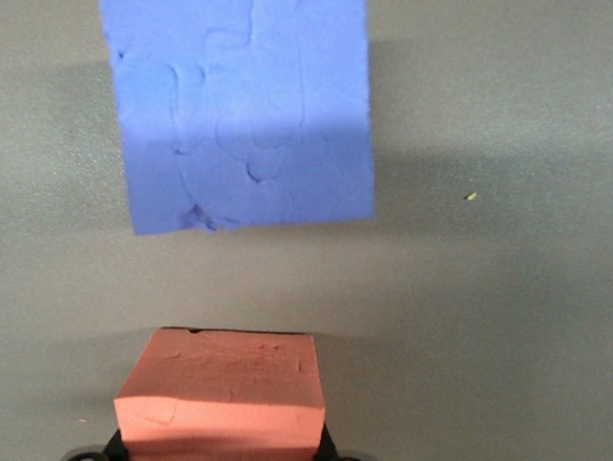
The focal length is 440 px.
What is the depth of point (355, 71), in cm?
10.0
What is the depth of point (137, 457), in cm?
13.0
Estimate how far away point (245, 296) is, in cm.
17.4
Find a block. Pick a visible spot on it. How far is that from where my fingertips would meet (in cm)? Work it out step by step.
Where the fingertips would meet: at (227, 442), depth ≈ 16.4 cm
Block: at (242, 95), depth ≈ 10.1 cm
Forward = object depth - fingertip depth = 10.1 - 16.4 = -6.3 cm
Right of the fingertips ≈ 0.8 cm
Down from the fingertips ≈ -10.4 cm
Total distance = sqrt(forward^2 + right^2 + down^2) = sqrt((-6.3)^2 + 0.8^2 + (-10.4)^2) = 12.2 cm
